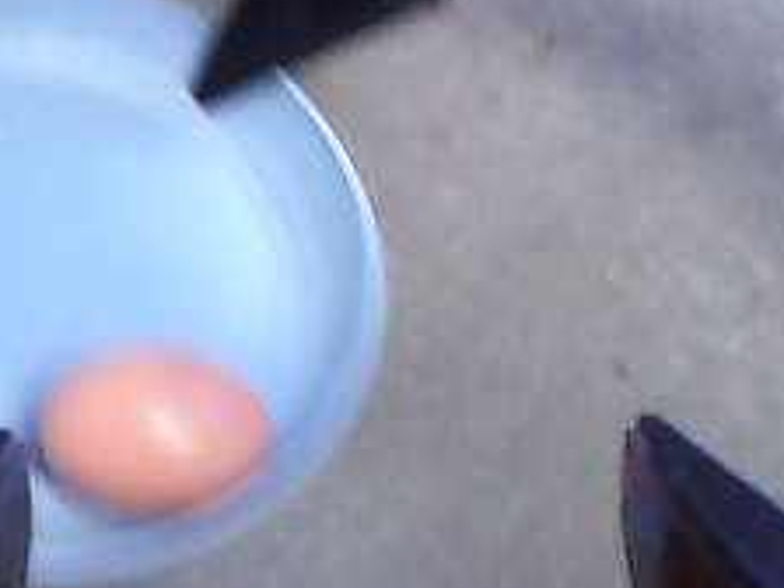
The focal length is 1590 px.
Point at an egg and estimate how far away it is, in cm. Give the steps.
Position in the image: (152, 432)
Endpoints: (40, 430), (271, 430)
Size in pixels = 271 - 40 = 231 px
Actual size: about 6.9 cm
Depth = focal length * actual size / size in pixels = 1590 * 6.9 / 231 = 47.5 cm
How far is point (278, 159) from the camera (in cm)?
54.6
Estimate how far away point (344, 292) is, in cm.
52.5
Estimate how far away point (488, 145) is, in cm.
69.6
